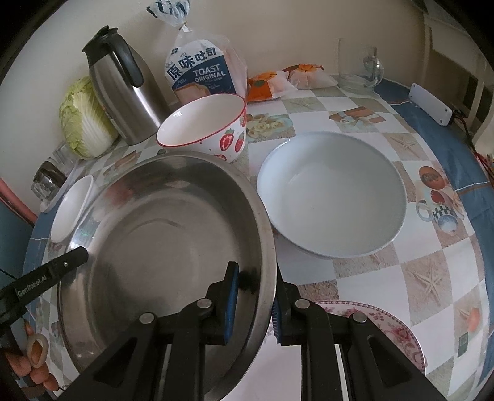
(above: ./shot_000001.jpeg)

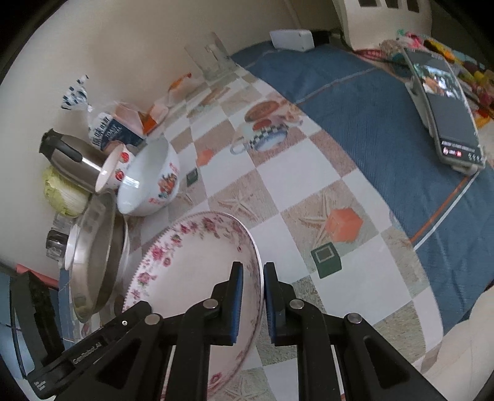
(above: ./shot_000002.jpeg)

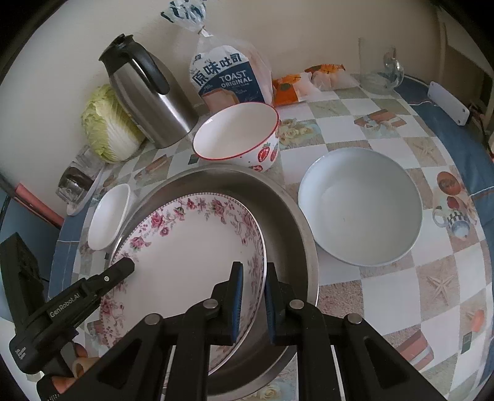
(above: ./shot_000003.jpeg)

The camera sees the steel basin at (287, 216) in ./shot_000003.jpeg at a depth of 0.146m.
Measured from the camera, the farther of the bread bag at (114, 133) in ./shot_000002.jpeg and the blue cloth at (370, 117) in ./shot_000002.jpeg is the bread bag.
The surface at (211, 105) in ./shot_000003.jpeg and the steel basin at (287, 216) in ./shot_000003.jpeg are 0.285m apart.
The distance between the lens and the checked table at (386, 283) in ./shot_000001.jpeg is 0.125m.
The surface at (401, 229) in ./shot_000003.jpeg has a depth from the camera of 0.126m.
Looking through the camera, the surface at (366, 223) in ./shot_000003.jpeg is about 0.160m away.
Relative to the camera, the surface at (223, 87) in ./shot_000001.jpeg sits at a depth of 0.264m.
